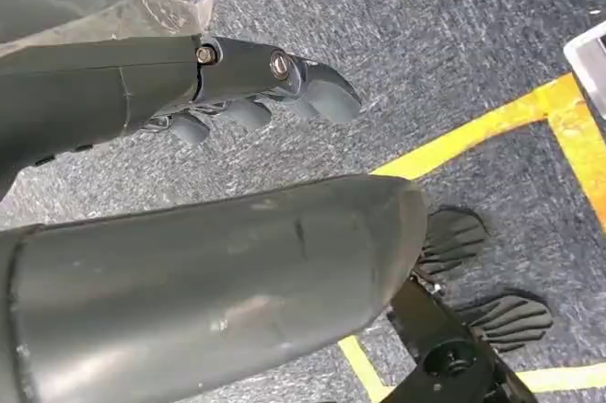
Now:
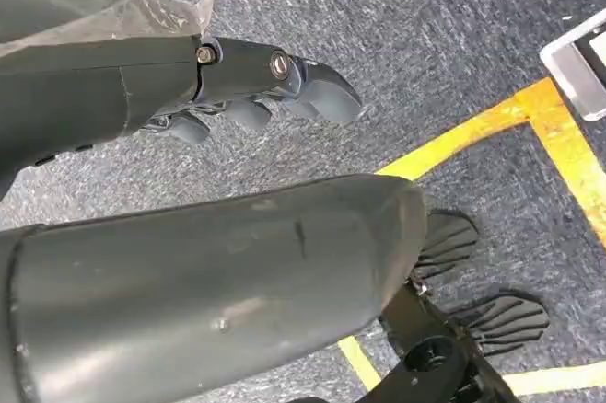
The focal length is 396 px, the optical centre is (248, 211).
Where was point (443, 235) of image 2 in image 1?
[450, 232]
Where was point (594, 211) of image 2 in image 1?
out of view
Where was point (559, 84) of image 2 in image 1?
[581, 81]
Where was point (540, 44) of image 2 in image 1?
[564, 38]
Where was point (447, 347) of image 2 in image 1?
[468, 351]
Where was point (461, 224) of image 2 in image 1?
[470, 222]
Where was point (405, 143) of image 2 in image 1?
[417, 137]
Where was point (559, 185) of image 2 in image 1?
[573, 185]
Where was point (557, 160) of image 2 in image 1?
[573, 160]
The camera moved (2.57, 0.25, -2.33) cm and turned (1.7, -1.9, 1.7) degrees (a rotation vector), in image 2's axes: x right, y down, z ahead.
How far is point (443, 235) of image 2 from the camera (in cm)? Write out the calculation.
In image 1: (450, 232)
Lens distortion: small
Corrected for the turn = (450, 232) rotated by (-1.7, 1.9, -1.7) degrees = (468, 238)
Parallax in x = 468 - 443 = 25 px
Pixels from centre = 468 - 248 = 220 px
Depth = (focal length * move right - pixels from centre * move ahead) / parallax = (396 * 2.57 - 220 * (-2.33)) / 25 = (1017.72 - (-512.6)) / 25 = 1530.32 / 25 = 61.2 cm
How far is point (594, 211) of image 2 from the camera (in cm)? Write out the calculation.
In image 1: out of view, so can't triangulate
Depth by eye ≈ 51.0 cm
